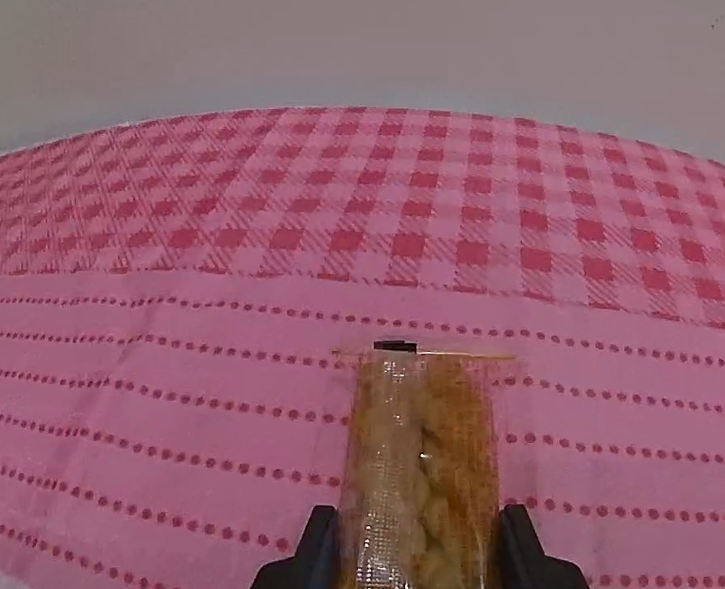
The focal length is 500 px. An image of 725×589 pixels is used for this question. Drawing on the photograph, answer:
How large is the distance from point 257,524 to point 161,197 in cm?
18.8

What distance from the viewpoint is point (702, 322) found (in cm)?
16.3

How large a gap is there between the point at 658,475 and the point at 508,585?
0.223 feet

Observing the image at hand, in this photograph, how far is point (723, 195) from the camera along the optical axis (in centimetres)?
23.1

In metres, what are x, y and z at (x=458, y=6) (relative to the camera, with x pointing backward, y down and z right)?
(-0.252, -0.170, 0.048)

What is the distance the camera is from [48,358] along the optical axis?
17.7 centimetres

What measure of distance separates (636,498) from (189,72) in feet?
1.155

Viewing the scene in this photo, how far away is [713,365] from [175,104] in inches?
14.23

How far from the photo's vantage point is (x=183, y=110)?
1.098 ft

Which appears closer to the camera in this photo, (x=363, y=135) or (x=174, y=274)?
(x=174, y=274)

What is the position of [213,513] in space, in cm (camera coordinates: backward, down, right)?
(-12.6, 5.9, -4.3)

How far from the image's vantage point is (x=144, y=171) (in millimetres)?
279

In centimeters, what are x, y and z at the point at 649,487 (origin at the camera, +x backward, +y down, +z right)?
(-11.9, 5.3, 8.3)

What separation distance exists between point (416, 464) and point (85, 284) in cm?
17.6

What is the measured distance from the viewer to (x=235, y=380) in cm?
15.9

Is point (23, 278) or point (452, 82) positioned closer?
point (23, 278)

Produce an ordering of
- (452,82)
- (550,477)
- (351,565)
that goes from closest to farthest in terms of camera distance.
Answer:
(351,565) → (550,477) → (452,82)

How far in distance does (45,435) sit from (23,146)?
36.0cm

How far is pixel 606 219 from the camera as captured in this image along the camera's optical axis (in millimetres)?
210

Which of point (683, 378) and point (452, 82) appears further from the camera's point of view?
point (452, 82)

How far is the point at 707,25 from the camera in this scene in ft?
0.685

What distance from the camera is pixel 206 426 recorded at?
0.483ft

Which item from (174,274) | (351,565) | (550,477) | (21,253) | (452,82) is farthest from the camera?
(452,82)
